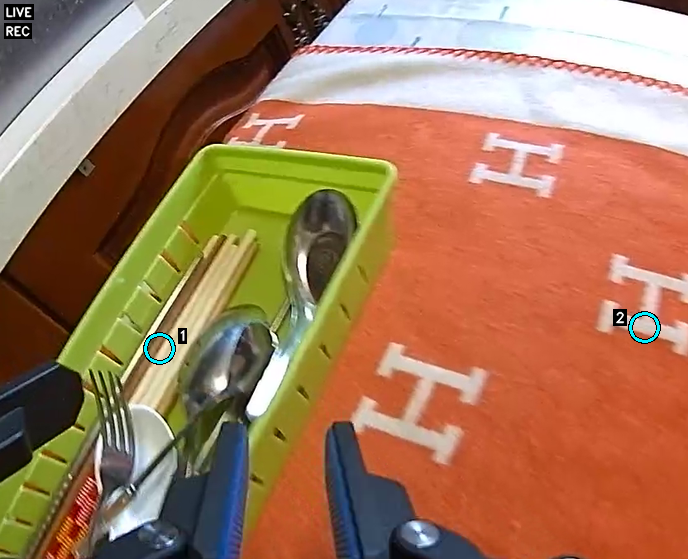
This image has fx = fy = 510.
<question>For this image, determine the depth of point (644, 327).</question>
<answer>About 0.200 m</answer>
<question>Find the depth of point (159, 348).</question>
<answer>About 0.251 m</answer>
